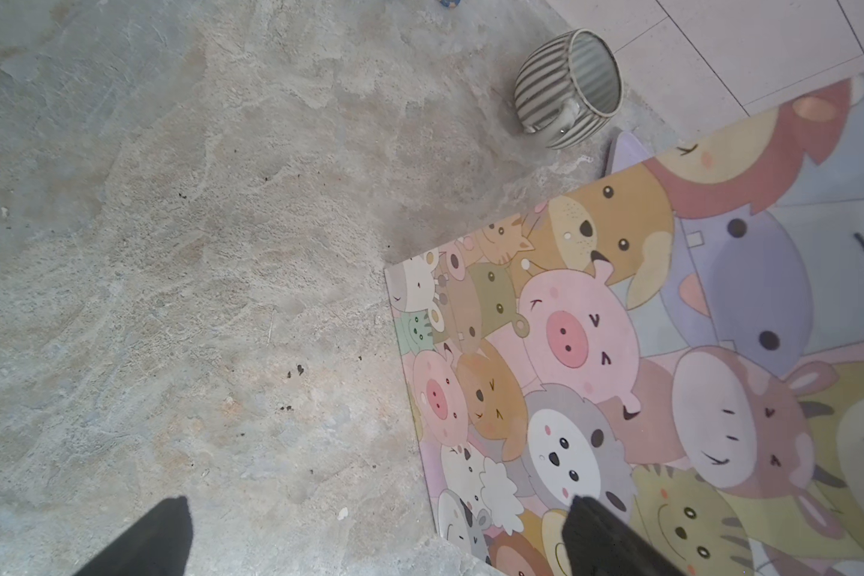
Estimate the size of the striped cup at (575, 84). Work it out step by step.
Real span ≈ 11.5 cm
Edges: (518, 119), (615, 60)
Span in the image = √((615 - 518)² + (119 - 60)²) = 114 px
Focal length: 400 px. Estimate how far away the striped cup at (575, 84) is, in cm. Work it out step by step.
Distance from the camera = focal length × real span / span in the image = 400 × 11.5 / 114 = 40.4 cm
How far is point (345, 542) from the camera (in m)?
0.286
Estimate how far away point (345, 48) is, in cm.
33.8
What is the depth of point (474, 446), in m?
0.270
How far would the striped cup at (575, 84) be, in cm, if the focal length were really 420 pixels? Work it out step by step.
Distance from the camera = focal length × real span / span in the image = 420 × 11.5 / 114 = 42.4 cm
